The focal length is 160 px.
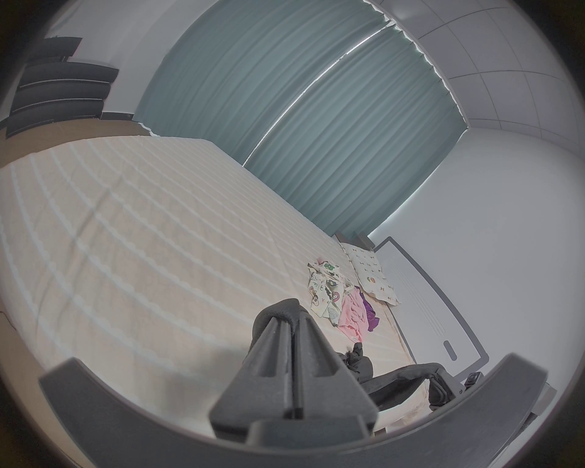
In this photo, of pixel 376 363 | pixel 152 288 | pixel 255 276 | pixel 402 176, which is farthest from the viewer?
pixel 402 176

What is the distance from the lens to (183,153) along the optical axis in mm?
663

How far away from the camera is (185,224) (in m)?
0.394

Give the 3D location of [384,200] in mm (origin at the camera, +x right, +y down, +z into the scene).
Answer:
(1128, -411, 1752)

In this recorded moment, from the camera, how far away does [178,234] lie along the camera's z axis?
354mm

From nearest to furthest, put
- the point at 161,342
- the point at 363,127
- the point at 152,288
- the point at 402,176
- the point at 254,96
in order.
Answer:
1. the point at 161,342
2. the point at 152,288
3. the point at 254,96
4. the point at 363,127
5. the point at 402,176

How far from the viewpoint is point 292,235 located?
89.6 centimetres

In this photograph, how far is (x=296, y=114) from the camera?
1.320 m

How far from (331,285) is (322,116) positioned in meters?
1.547

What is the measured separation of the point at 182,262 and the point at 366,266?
1.370 metres

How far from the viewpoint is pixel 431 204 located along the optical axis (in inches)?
53.82

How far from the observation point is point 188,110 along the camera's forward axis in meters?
1.232

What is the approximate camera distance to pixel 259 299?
40.3cm

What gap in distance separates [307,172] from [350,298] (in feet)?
4.340

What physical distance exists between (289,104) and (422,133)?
1555mm

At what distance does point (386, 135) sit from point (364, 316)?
1765 mm

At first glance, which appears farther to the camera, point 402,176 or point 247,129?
point 402,176

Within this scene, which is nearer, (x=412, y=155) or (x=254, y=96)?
(x=254, y=96)

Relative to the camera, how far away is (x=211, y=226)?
469 mm

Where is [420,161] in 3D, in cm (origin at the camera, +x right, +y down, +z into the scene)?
(155.7, -87.9, 149.2)

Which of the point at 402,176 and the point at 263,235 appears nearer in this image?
the point at 263,235

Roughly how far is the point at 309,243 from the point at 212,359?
0.839 m

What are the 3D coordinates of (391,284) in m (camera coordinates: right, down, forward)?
(0.909, 0.459, 1.262)
